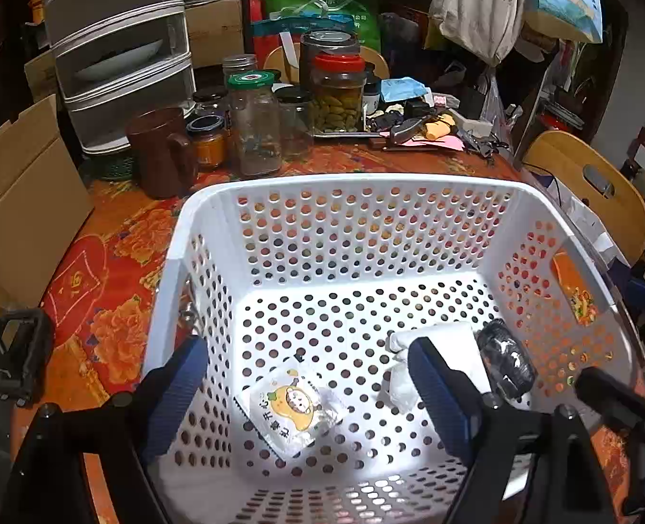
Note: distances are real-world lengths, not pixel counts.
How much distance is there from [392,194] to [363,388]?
15.6cm

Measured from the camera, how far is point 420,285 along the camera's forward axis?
0.29 metres

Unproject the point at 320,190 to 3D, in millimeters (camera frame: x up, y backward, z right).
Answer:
(52, -209, -1)

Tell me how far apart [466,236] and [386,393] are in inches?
6.50

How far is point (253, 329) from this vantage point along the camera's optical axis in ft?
0.82

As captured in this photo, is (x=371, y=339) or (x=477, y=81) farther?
(x=477, y=81)

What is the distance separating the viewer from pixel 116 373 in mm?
217

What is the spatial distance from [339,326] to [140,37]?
0.49 meters

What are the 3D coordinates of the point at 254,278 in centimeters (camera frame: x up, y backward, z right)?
(-1.5, -26.4, -6.2)

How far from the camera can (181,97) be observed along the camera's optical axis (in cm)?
38.4

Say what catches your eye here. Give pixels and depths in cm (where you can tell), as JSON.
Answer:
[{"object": "brown mug", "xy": [162, 148], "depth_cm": 32.0}, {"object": "white soft pack", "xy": [451, 345], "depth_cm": 22.3}, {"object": "yellow cartoon label", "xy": [292, 404], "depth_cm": 20.5}, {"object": "cardboard box", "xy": [14, 192]}, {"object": "white perforated laundry basket", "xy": [343, 187], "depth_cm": 21.0}]

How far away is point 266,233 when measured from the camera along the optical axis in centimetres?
23.1

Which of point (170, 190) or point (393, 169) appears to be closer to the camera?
point (170, 190)

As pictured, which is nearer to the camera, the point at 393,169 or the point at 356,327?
the point at 356,327

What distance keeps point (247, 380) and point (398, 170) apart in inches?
14.77

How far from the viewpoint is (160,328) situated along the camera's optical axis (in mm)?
124

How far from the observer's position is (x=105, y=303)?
0.26 m

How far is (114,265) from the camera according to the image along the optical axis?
29.5 centimetres
